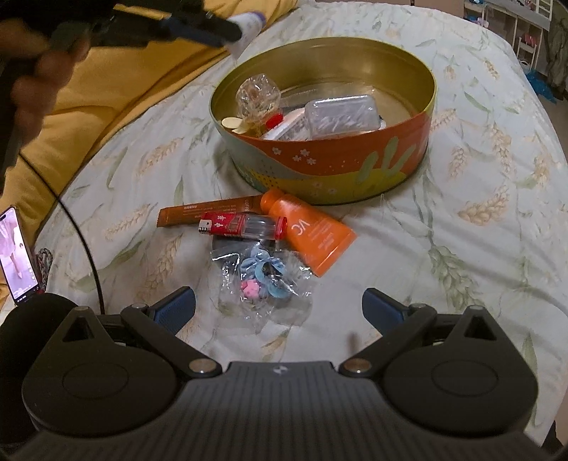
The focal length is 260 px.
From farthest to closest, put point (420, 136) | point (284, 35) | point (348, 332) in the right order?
1. point (284, 35)
2. point (420, 136)
3. point (348, 332)

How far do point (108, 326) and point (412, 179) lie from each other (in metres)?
0.280

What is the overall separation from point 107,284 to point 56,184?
29.0 centimetres

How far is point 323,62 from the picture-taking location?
359mm

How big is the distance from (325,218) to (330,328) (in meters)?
0.099

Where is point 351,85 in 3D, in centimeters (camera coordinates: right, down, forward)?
(11.1, -21.7, 35.8)

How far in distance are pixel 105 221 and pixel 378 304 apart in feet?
1.169

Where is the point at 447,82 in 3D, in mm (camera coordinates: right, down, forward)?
(274, -235, 321)

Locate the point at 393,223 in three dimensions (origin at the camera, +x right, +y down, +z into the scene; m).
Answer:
(0.105, -0.002, 0.229)

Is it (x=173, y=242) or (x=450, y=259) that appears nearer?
(x=450, y=259)

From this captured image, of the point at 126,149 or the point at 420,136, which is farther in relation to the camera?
the point at 126,149

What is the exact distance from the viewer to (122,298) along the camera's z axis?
0.244 metres

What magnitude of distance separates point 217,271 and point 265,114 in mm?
178

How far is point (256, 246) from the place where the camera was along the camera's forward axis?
225 mm

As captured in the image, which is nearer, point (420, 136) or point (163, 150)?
point (420, 136)

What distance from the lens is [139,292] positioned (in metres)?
0.244

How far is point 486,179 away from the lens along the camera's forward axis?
0.729ft

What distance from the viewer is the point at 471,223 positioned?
204mm

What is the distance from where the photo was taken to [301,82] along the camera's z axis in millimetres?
390

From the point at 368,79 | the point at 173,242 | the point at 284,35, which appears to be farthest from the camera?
the point at 284,35

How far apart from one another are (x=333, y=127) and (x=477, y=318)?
161mm

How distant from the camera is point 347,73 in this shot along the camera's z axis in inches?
14.10

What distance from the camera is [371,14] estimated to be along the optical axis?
21.99 inches
